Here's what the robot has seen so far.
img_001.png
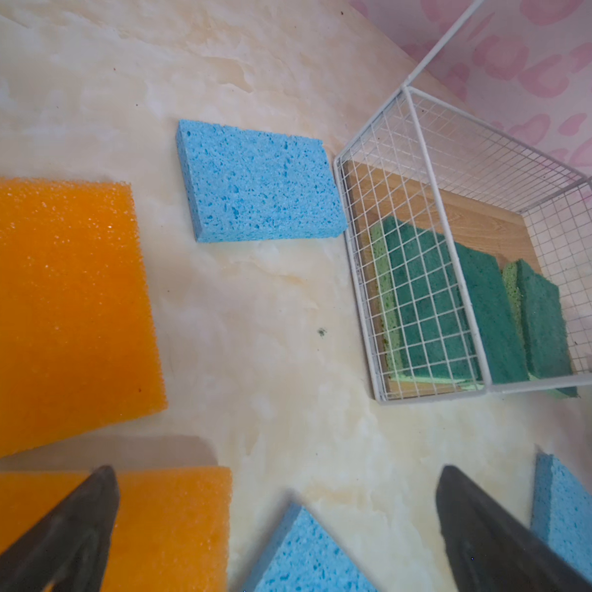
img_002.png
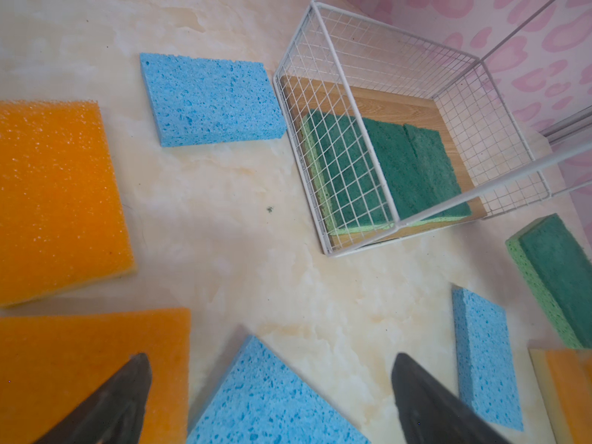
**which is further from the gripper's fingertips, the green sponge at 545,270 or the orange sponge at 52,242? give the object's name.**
The green sponge.

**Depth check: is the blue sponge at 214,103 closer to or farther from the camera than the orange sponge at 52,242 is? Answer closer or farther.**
Farther.

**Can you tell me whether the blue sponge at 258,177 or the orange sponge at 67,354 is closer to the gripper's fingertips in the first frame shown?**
The orange sponge.

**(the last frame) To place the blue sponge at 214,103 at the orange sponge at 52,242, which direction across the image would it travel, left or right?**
Left.

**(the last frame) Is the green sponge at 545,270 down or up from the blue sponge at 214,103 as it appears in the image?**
Down.

